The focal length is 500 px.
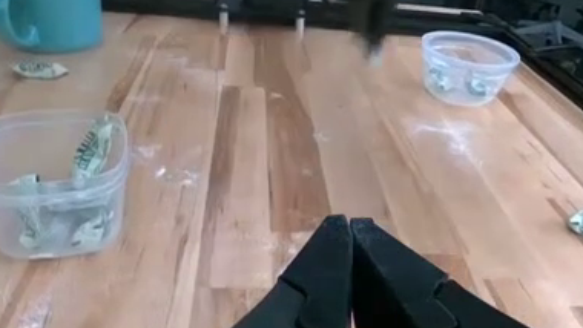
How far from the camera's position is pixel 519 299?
29.6 centimetres

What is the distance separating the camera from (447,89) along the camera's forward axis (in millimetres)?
534

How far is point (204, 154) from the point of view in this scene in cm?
40.5

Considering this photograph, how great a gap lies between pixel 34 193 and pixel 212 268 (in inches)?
4.13

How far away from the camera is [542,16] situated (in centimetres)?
333.9

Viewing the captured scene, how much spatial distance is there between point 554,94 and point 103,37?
21.78 inches

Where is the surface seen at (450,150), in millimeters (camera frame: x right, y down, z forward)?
(145, -12, 448)

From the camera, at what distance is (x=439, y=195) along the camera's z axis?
38.3 centimetres

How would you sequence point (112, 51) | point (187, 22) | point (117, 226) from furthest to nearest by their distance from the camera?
point (187, 22)
point (112, 51)
point (117, 226)

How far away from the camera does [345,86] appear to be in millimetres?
549

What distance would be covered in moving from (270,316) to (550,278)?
1.006 ft

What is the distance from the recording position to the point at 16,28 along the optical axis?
0.507 meters

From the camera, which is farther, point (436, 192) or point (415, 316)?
point (436, 192)

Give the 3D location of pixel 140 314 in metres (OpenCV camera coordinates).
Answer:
(-0.079, 0.079, 0.264)

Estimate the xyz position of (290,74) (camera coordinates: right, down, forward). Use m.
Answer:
(0.000, -0.102, 0.564)

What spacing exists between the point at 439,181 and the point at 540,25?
3.443 metres

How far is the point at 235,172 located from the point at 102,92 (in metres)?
0.185

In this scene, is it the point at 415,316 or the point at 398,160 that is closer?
the point at 415,316

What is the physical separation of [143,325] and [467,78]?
40.7 centimetres

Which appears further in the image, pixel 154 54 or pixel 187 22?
pixel 187 22

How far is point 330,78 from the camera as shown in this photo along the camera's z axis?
1.842 feet

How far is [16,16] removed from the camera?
0.501 metres

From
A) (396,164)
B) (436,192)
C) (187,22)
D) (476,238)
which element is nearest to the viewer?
(476,238)
